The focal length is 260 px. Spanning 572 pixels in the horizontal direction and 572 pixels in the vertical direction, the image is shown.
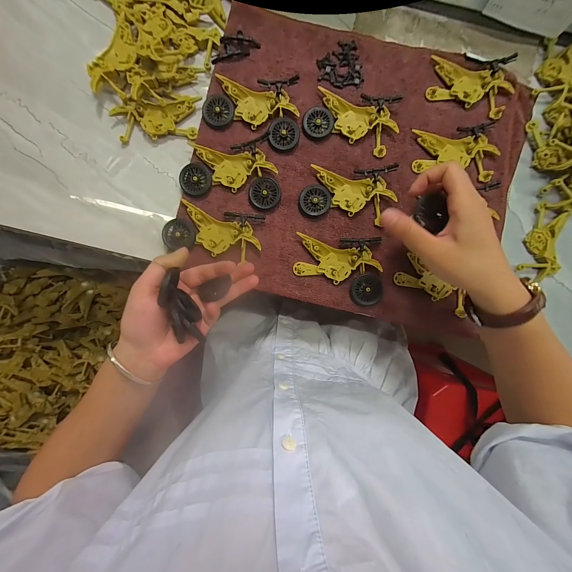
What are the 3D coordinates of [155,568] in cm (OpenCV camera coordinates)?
(-6.9, 15.0, 13.6)

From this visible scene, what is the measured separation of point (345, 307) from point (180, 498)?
0.757 ft

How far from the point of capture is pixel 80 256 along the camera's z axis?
0.41 m

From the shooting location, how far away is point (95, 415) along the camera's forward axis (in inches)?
9.36

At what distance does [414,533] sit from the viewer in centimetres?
14.6

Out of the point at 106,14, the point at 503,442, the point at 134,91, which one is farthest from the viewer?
the point at 106,14

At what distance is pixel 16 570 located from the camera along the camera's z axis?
0.15 m

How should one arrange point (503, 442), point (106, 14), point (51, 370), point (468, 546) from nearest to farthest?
point (468, 546)
point (503, 442)
point (106, 14)
point (51, 370)

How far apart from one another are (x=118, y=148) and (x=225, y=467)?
1.184 ft

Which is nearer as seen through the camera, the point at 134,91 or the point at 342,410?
the point at 342,410

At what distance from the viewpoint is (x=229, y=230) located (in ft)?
0.98

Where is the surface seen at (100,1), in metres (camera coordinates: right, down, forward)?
(-0.228, -0.348, 0.313)

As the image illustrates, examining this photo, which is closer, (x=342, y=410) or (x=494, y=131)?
(x=342, y=410)

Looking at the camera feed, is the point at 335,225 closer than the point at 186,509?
No

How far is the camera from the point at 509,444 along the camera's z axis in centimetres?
22.4

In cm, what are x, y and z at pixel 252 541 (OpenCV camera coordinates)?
(-1.9, 14.5, 14.4)

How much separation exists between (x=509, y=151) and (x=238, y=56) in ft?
1.16

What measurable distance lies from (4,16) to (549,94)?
68.3cm

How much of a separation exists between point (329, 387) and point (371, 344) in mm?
142

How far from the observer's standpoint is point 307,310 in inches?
17.74

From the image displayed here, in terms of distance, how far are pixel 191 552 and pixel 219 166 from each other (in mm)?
331

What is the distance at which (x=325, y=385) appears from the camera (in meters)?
0.30

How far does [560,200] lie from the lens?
316mm
